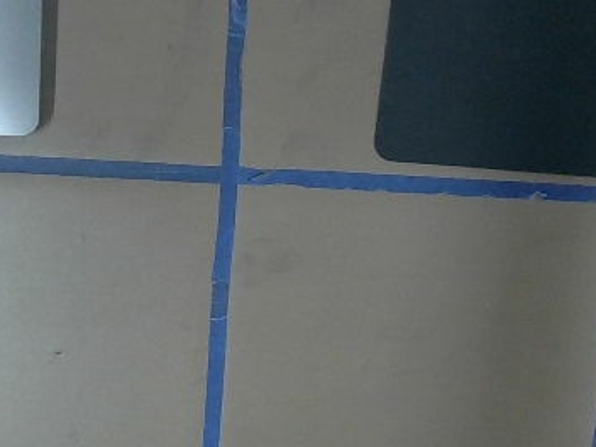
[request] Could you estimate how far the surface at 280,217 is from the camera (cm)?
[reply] 45.4 centimeters.
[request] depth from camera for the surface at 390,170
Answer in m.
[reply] 0.457 meters.
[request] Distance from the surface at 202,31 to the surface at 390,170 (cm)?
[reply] 13.1 centimeters.
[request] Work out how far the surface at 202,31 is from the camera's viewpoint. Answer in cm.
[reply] 43.1 centimeters.
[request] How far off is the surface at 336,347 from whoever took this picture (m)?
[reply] 0.472 meters.
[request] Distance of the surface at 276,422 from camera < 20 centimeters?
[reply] No.
